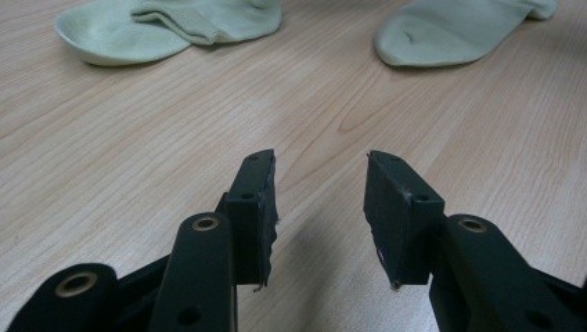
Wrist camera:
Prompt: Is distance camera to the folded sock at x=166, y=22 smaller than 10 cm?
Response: no

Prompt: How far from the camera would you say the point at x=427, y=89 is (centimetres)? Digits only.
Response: 18.6

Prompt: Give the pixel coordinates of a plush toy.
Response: not in frame

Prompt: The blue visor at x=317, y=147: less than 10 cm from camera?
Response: blue visor not found

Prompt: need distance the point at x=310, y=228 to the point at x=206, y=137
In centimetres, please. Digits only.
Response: 7.0

